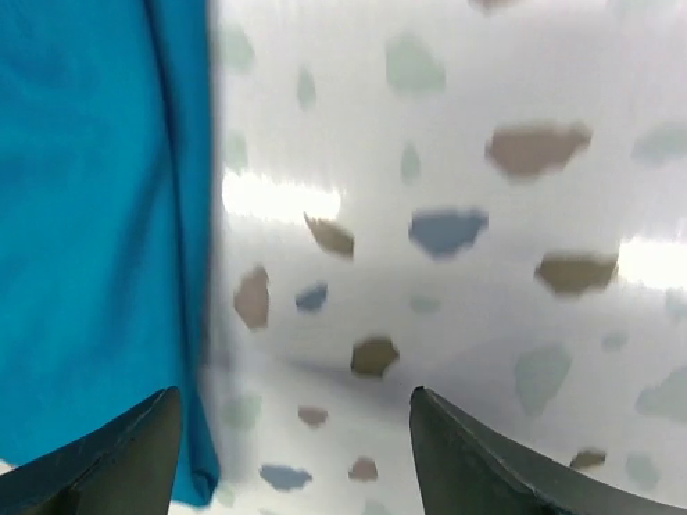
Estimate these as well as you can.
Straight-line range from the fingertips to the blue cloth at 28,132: 106 mm.
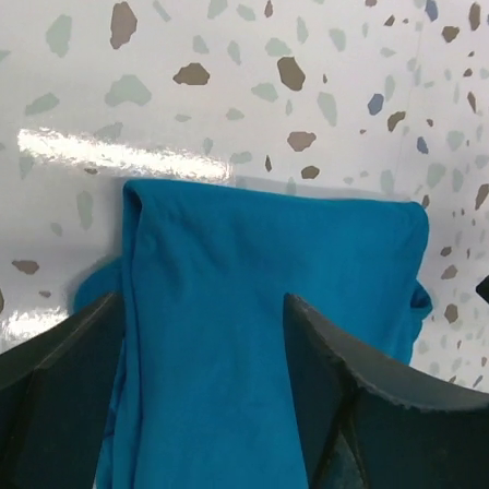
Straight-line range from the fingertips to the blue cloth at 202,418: 118 mm.
